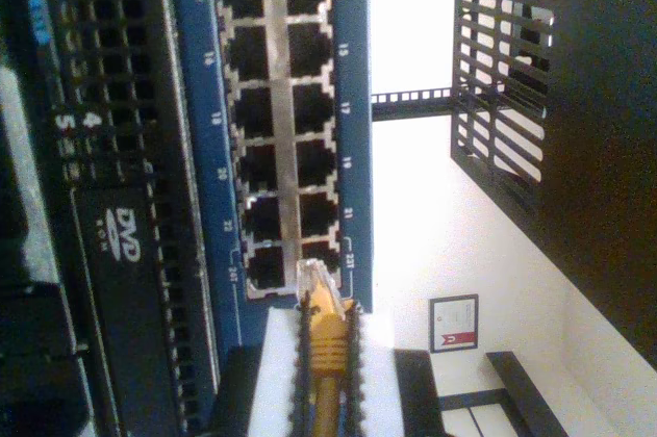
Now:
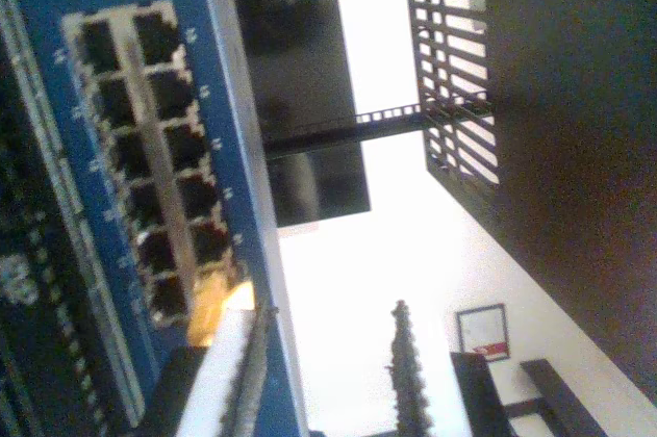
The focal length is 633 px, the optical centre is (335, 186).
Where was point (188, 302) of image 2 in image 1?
[286, 274]
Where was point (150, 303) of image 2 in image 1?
[246, 272]
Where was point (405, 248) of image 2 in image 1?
[388, 230]
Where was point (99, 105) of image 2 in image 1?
[231, 53]
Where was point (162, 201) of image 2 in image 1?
[279, 164]
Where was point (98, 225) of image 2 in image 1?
[210, 183]
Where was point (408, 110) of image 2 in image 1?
[425, 93]
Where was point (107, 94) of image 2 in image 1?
[242, 42]
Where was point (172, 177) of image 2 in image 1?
[293, 139]
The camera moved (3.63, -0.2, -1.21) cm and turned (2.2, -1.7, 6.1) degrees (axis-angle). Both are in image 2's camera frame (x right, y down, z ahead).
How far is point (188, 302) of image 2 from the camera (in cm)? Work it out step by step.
Match in image 1: (286, 274)
Lens distortion: small
Corrected for the turn = (286, 274) rotated by (-2.2, 1.7, -6.1) degrees = (316, 302)
Disparity in x = 316 - 188 = 128 px
Pixels from centre = 316 - 335 = -19 px
Depth = (focal length · move right - pixels from centre · move ahead) / disparity = (633 · 3.63 - (-19) · (-1.21)) / 128 = (2297.79 - 22.99) / 128 = 2274.8 / 128 = 17.8 cm
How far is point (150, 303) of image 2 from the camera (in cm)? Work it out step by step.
Match in image 1: (246, 272)
Lens distortion: small
Corrected for the turn = (246, 272) rotated by (-2.2, 1.7, -6.1) degrees = (275, 305)
Disparity in x = 275 - 150 = 125 px
Pixels from centre = 275 - 335 = -60 px
Depth = (focal length · move right - pixels from centre · move ahead) / disparity = (633 · 3.63 - (-60) · (-1.21)) / 125 = (2297.79 - 72.6) / 125 = 2225.19 / 125 = 17.8 cm
